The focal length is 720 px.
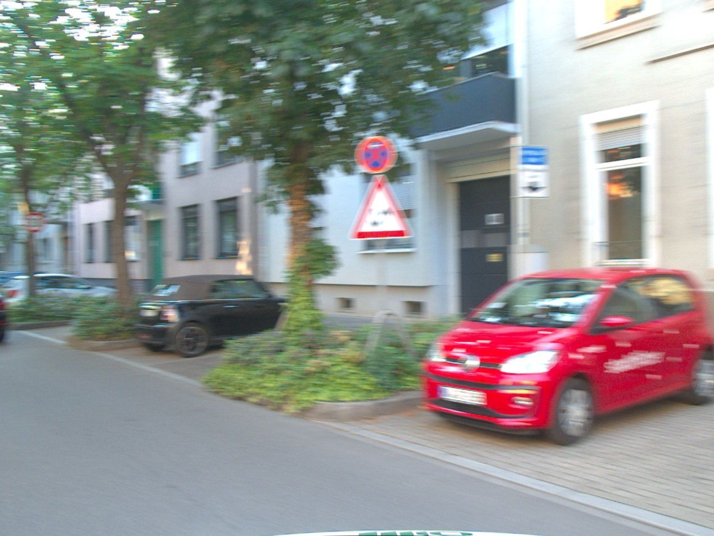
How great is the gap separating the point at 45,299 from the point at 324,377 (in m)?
17.8

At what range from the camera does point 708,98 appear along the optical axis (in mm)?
11095

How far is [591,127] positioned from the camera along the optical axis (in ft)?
41.9

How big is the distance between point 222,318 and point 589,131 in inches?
296

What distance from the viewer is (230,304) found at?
1370cm

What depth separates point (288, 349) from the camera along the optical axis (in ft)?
29.5

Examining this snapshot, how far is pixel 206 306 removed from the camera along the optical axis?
533 inches

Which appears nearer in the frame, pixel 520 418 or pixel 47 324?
pixel 520 418

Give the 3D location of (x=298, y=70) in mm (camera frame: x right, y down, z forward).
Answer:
(-637, -2043, 7830)

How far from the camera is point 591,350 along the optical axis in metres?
6.39

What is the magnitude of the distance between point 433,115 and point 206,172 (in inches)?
584

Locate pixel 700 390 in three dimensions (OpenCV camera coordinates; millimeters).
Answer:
(3688, 1251, 7644)

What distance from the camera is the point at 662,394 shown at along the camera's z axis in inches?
281

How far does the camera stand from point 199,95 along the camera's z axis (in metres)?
11.0

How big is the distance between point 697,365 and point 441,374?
2.88 meters

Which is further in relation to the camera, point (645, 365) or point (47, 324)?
point (47, 324)

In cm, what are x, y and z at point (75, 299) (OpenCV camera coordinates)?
(-895, 95, 2322)

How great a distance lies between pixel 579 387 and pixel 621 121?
754 cm

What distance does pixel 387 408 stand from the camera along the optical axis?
7.77 meters

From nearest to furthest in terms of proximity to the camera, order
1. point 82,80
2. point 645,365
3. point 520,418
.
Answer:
point 520,418, point 645,365, point 82,80

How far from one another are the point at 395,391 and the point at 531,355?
2.19 meters

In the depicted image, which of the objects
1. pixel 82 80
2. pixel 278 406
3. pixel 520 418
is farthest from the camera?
pixel 82 80

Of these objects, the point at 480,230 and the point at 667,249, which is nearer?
the point at 667,249
